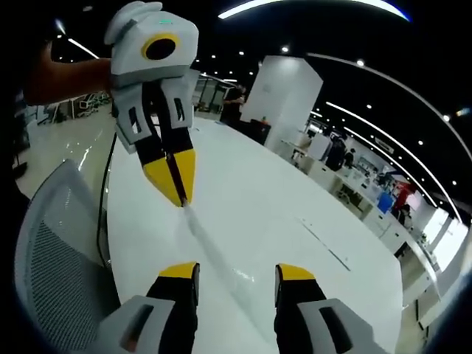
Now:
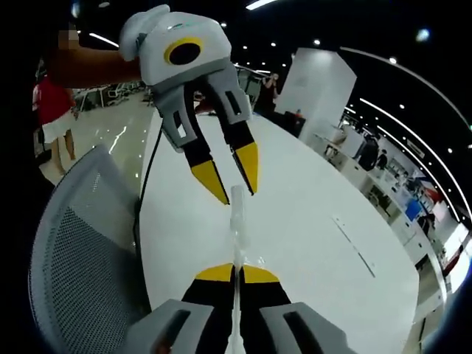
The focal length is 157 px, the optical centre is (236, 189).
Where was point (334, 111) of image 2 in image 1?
[300, 116]
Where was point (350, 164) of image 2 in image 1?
[317, 166]
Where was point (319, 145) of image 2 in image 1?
[286, 150]
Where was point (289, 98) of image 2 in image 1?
[254, 106]
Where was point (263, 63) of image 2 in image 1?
[230, 72]
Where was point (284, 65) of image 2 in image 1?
[251, 73]
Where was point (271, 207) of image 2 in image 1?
[233, 213]
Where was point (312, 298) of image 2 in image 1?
hidden
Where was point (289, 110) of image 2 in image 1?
[254, 118]
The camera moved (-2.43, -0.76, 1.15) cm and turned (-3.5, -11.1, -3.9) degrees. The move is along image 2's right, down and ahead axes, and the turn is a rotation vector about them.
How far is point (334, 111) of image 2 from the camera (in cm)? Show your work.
Match in image 1: (300, 116)
Lens distortion: too large to triangulate
Depth by eye ≈ 221.5 cm
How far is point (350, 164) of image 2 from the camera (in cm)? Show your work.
Match in image 1: (317, 166)
Lens distortion: too large to triangulate
Depth by eye ≈ 175.7 cm
